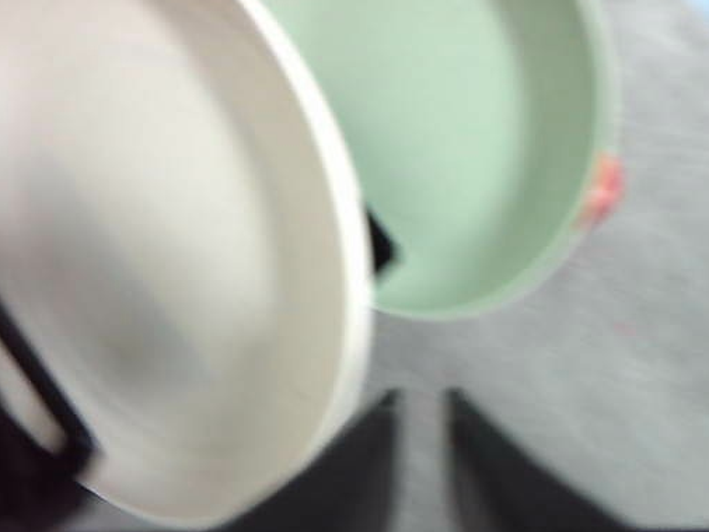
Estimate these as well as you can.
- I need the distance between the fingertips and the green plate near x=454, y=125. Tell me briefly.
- 20.4cm, roughly.
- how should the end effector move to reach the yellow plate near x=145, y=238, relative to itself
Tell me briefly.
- 9.8cm left, 0.7cm up and 10.9cm forward in the hand's frame.
